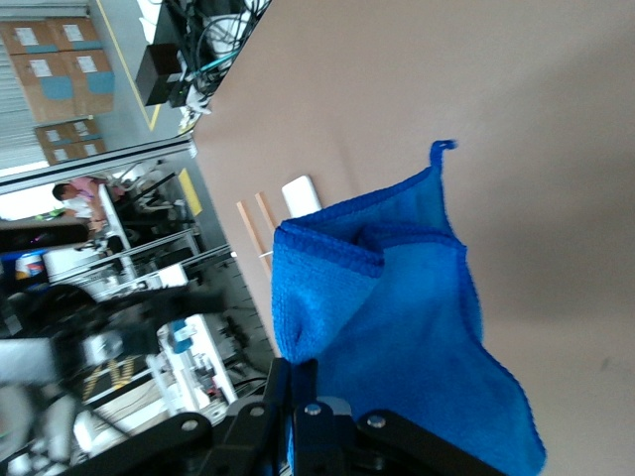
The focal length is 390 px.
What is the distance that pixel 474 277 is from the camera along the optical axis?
0.560 meters

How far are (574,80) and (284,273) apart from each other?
0.394m

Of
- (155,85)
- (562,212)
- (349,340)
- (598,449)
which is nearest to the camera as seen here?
(349,340)

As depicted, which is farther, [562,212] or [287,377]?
[562,212]

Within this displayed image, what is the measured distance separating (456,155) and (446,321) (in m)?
0.388

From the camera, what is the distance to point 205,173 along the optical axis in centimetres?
131.4

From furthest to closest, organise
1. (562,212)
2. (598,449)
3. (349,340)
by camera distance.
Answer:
1. (598,449)
2. (562,212)
3. (349,340)

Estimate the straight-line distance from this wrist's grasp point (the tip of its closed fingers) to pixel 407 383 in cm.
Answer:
5.0

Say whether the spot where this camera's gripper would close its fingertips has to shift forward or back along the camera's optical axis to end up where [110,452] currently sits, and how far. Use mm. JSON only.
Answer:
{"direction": "back", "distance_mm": 67}

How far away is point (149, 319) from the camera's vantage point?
26.9 centimetres

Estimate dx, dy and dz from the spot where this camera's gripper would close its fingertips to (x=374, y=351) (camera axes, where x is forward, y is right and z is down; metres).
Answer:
(0.007, 0.035, -0.010)

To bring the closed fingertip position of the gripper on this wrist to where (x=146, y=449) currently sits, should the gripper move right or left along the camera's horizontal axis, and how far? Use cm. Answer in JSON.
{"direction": "left", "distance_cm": 3.4}

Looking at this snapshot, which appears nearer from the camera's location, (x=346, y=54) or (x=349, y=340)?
(x=349, y=340)

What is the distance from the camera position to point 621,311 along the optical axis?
420 millimetres

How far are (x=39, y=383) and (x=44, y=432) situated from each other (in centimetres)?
4.1

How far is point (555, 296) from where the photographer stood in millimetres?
474

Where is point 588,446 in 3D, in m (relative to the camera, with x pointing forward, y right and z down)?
(0.506, 0.358, 0.276)

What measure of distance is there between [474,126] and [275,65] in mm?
462

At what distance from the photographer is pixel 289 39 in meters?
0.714

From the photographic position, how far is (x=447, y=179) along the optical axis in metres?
0.541

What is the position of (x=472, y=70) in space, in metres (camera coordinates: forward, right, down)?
(0.461, 0.185, -0.204)

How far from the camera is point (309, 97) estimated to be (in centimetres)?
72.7

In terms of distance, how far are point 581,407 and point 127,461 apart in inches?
22.90

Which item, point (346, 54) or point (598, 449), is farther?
point (346, 54)

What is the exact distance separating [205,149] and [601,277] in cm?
111.6

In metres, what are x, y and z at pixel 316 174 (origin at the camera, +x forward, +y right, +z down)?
(0.794, -0.008, -0.135)

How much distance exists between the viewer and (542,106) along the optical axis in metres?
0.414
